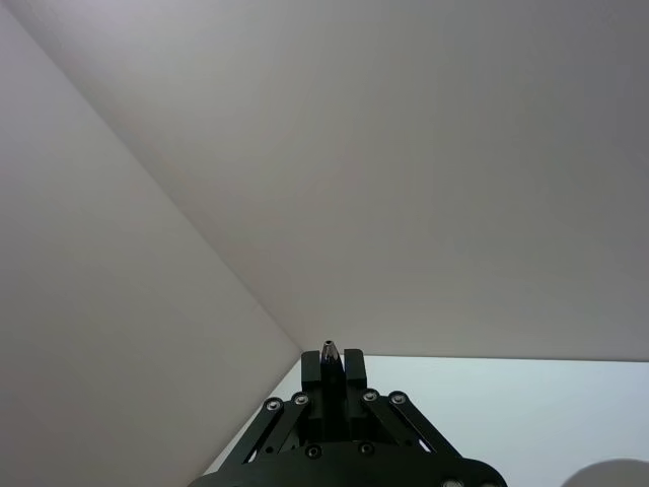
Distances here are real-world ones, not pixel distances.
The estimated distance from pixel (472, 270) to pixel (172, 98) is 47.3 cm.
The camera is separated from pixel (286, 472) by 9.9 cm.
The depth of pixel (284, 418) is 13.2 cm.
